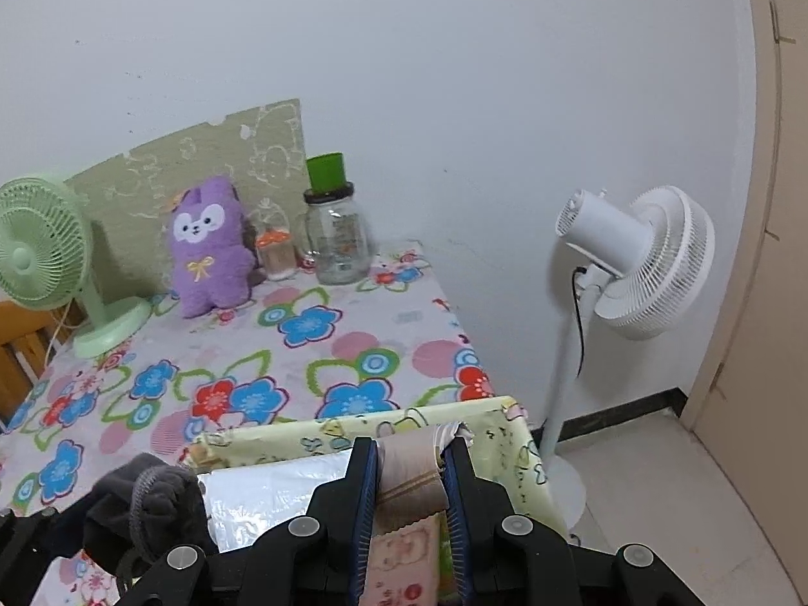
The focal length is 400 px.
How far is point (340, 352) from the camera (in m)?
0.437
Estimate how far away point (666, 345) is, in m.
0.999
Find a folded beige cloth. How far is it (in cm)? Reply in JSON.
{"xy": [411, 467], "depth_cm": 11.2}
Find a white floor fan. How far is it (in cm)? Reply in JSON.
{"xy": [637, 263], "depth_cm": 56.6}
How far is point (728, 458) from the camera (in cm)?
92.1
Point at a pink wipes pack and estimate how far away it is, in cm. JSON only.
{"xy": [402, 599], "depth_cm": 15.3}
